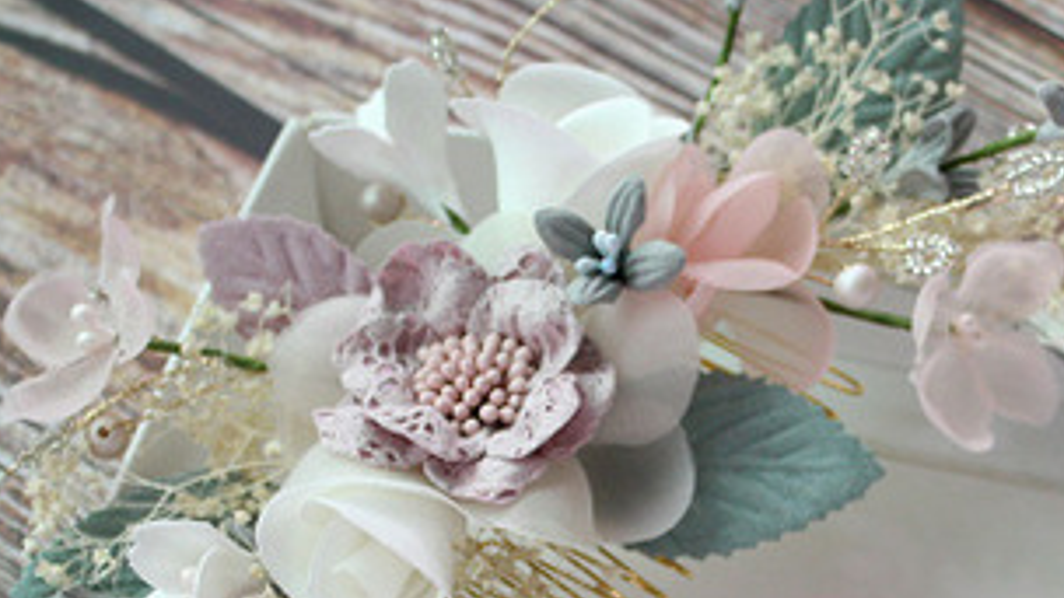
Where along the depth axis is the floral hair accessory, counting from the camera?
35.5 cm

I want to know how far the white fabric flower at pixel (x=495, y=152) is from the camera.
37.8 cm

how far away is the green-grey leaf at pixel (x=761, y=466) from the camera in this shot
37.5 cm

